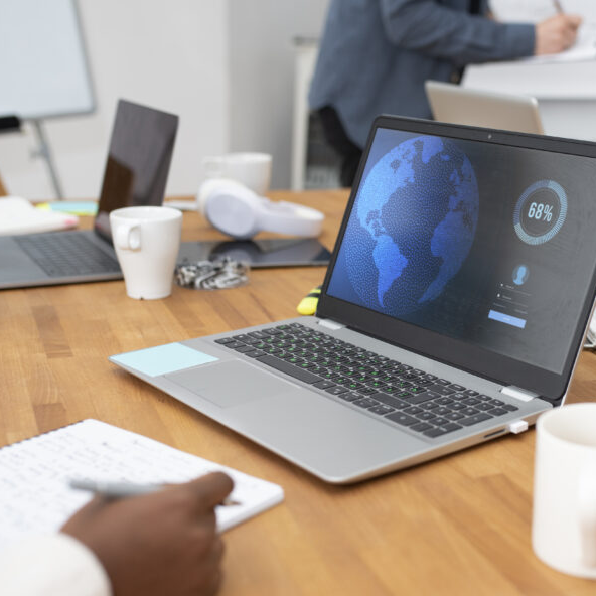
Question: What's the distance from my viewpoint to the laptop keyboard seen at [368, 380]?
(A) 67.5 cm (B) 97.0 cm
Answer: B

